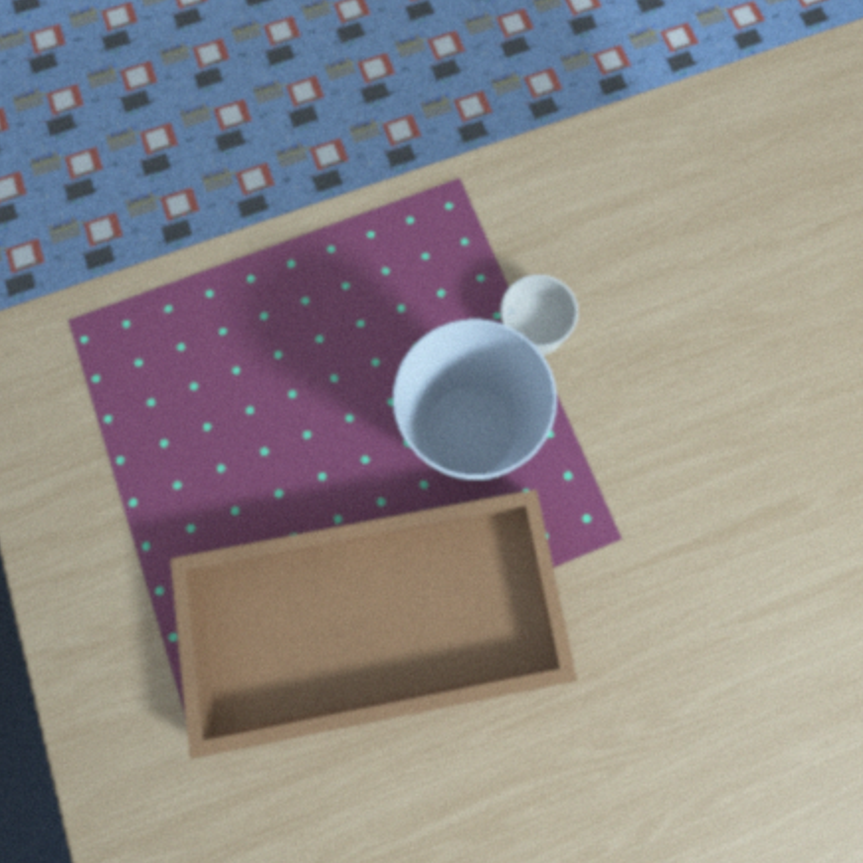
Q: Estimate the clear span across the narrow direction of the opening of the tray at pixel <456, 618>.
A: 0.10 m
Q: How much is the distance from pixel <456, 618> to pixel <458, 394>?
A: 0.15 m
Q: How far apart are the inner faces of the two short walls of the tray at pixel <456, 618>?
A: 0.22 m
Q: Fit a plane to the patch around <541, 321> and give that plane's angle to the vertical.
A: 90°
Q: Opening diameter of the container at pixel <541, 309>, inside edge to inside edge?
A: 0.05 m
